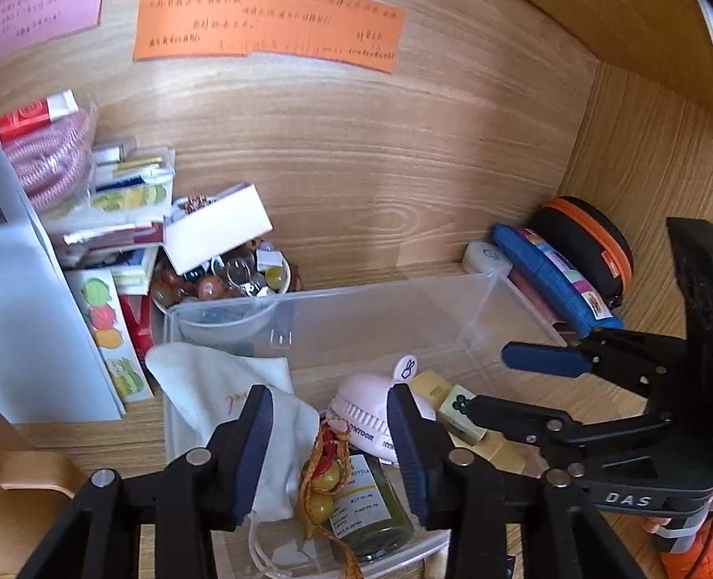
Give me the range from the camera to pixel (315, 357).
Approx. 10.0 in
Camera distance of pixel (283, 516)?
Approx. 4.9 in
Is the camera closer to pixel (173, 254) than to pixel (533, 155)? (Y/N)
Y
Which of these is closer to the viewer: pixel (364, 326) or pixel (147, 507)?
Pixel (147, 507)
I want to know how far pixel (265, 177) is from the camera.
Approx. 10.3 in
